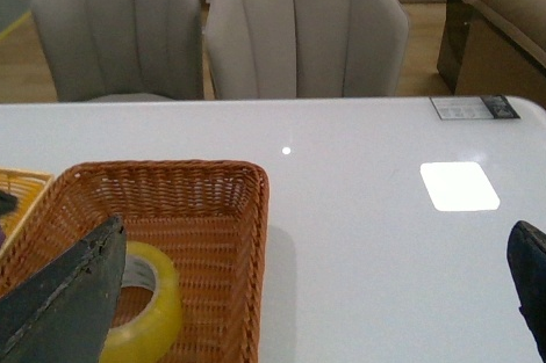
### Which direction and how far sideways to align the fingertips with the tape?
I'd say 12.0 centimeters left.

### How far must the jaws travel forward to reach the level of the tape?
15.3 centimeters more.

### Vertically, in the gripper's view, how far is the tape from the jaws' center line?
A correction of 25.9 centimeters down.

